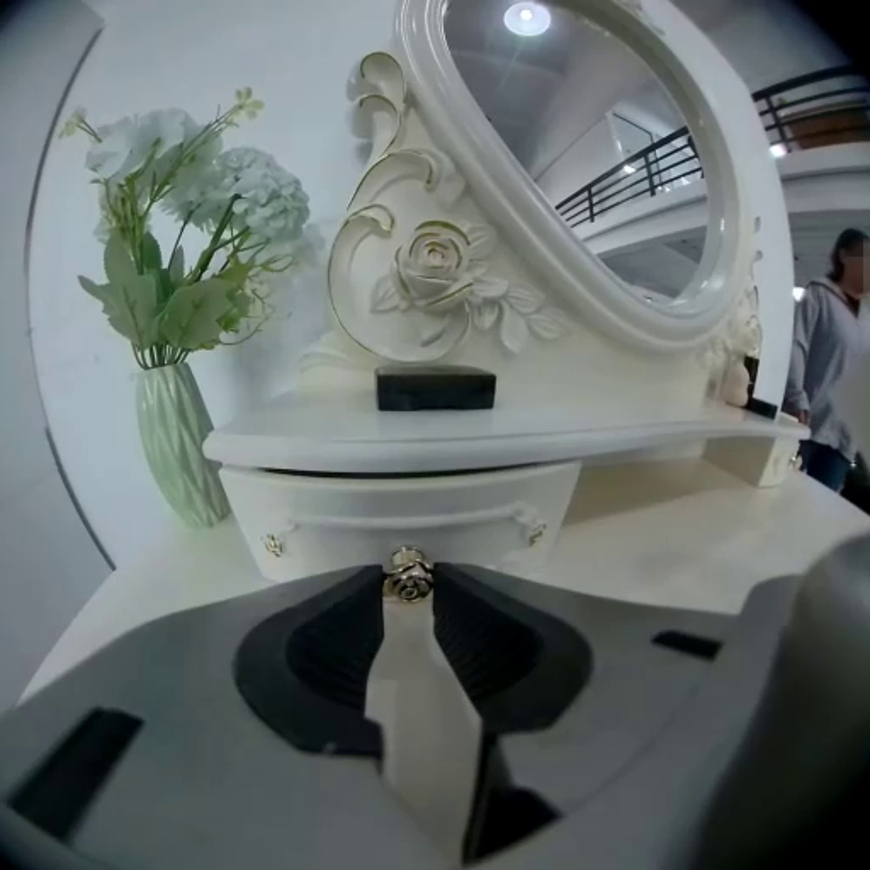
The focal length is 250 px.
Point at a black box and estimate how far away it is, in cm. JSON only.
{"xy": [437, 388], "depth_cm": 12.4}
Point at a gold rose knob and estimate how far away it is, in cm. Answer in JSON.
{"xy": [408, 575], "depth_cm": 9.9}
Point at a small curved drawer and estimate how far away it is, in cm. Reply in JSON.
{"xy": [401, 507], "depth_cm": 10.3}
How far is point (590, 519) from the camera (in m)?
0.175
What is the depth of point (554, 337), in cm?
20.6
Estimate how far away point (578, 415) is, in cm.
12.1
